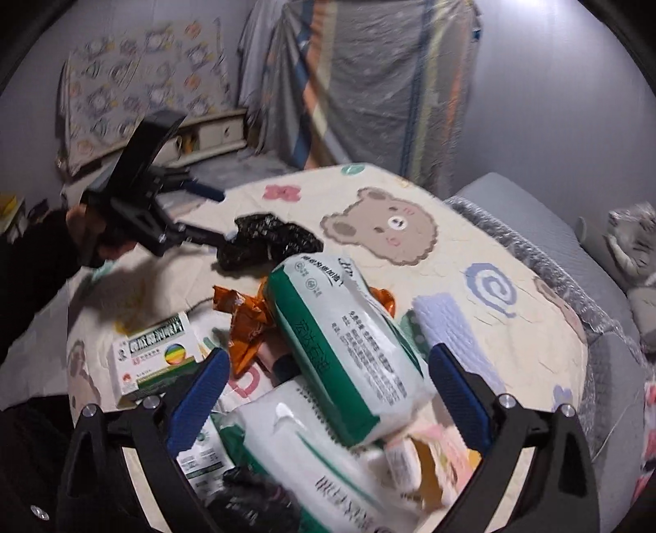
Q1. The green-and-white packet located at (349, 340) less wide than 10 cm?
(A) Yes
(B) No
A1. (A) Yes

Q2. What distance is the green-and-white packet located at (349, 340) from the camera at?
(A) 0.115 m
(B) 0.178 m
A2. (B) 0.178 m

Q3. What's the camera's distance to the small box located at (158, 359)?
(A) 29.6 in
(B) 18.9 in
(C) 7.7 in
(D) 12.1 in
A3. (C) 7.7 in

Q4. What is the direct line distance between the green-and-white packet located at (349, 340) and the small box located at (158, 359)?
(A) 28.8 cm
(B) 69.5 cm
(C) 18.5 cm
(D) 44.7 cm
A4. (C) 18.5 cm

